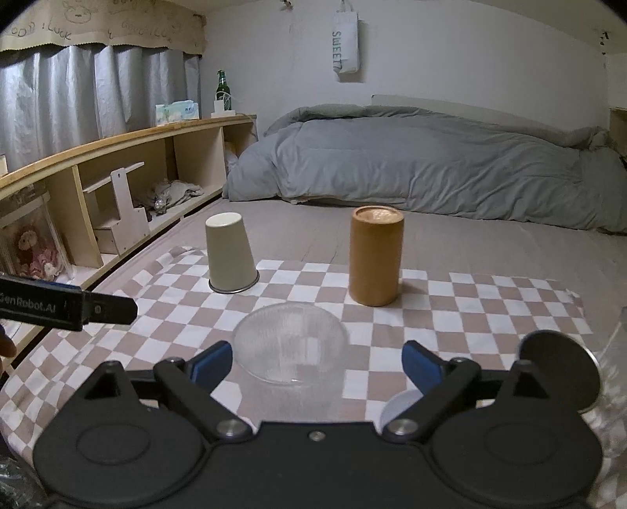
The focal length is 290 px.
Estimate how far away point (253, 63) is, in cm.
114.1
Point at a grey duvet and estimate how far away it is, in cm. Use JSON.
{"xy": [416, 159], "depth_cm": 94.1}
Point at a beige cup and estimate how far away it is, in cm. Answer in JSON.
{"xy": [234, 273], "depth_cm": 42.5}
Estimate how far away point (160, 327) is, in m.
0.355
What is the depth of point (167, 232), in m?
0.793
